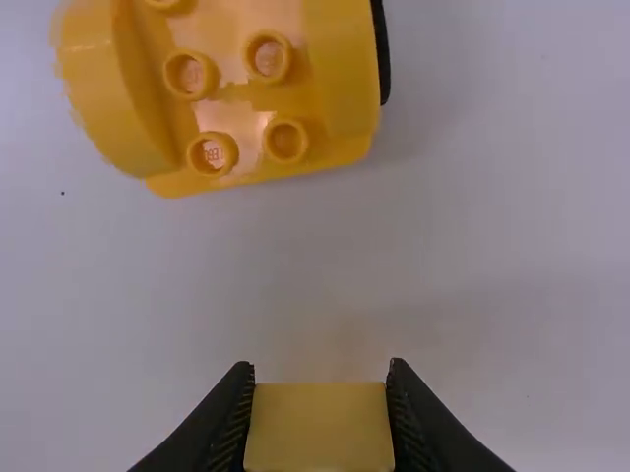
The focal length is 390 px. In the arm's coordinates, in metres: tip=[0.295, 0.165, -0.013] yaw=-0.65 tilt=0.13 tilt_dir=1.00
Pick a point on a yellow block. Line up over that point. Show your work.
Yellow block: at (320, 429)
Spot straight below the gripper: (319, 382)
Offset right in the image ≈ 0.000 m
Offset up in the image ≈ -0.001 m
Image right, in the arm's axes = (cos(yaw), sin(yaw)) = (cos(-0.65), sin(-0.65)) = (0.796, -0.605)
Image up, in the arm's axes = (-sin(yaw), cos(yaw)) = (0.605, 0.796)
Move = offset right · image right + offset up · image up = 0.000 · (0.796, -0.605) + (-0.001) · (0.605, 0.796) = (-0.001, -0.001) m
Goal = tip + move = (0.295, 0.165) + (-0.001, -0.001) = (0.294, 0.164) m
Distance to move = √((-0.001)² + (-0.001)²) = 0.001 m
Lined up to begin with (within 0.02 m)? 0.001 < 0.02, so yes
